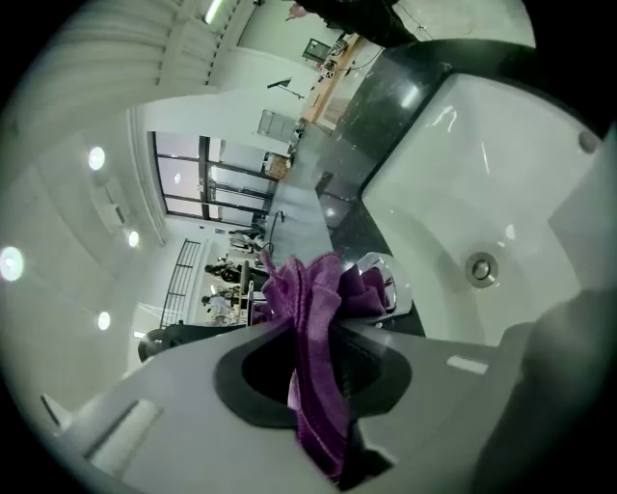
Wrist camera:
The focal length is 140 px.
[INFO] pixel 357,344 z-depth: 0.07 metres
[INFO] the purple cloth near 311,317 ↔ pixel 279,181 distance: 4.84 metres
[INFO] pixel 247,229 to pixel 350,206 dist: 5.93 metres
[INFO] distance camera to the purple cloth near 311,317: 0.09 metres
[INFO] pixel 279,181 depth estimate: 4.34 metres
